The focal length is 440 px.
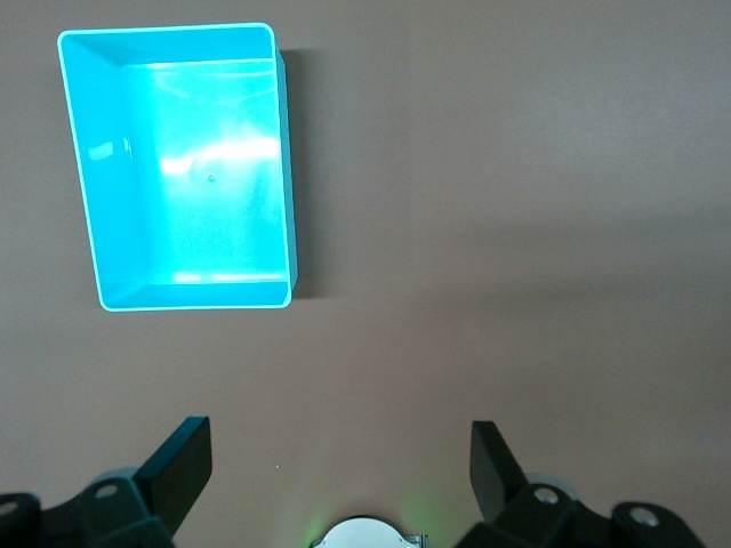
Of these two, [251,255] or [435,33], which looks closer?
[435,33]

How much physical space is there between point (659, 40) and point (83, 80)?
71.9cm

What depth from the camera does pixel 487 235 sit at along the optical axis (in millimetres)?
622

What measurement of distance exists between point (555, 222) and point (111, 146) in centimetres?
60.4

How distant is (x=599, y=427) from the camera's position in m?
0.682

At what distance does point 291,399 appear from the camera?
68.0 cm

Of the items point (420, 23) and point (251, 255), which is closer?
point (420, 23)

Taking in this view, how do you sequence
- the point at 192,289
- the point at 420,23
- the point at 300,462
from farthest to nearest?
the point at 300,462 → the point at 192,289 → the point at 420,23

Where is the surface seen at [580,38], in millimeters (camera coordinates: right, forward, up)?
(273, 566, 311)

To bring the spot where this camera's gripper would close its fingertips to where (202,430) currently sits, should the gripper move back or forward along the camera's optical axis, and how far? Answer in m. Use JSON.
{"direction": "back", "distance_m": 0.019}

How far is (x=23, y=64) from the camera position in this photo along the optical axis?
58.4 cm

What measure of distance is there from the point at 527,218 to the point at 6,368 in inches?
31.99

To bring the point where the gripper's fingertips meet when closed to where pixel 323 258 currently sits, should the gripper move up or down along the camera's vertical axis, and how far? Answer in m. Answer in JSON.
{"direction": "up", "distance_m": 0.091}

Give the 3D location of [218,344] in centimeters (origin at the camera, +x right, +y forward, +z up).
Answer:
(-22.6, 66.3, -9.8)

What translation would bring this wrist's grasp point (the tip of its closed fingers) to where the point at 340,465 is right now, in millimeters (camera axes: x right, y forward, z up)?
(-35, 539, -235)

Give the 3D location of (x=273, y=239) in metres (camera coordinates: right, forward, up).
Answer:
(-0.136, 0.630, 0.057)

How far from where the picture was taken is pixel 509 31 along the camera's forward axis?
0.565 metres

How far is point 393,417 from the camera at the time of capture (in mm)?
684

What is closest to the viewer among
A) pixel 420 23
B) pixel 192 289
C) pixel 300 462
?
pixel 420 23

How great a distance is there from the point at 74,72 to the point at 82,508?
0.575m

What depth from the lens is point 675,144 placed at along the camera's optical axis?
0.591 metres

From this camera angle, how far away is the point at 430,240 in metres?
0.625

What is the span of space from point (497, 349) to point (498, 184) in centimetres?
24.1

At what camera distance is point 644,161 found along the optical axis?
0.597 metres

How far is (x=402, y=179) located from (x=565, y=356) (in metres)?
0.357

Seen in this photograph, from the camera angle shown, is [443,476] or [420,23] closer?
[420,23]

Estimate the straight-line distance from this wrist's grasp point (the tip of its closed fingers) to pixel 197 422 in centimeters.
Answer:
5.3
